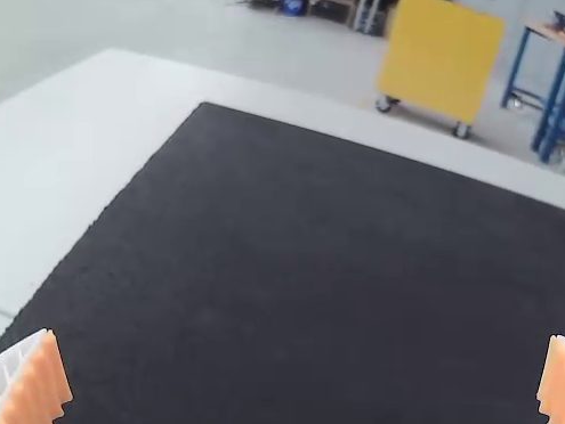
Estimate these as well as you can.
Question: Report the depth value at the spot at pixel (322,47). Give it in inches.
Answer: 227.2 inches

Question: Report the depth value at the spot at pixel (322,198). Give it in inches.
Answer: 27.0 inches

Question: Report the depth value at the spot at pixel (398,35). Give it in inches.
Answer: 159.3 inches

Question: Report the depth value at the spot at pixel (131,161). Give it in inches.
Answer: 26.5 inches

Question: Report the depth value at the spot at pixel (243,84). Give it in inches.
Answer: 41.8 inches

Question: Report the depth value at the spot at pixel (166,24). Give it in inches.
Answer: 208.9 inches

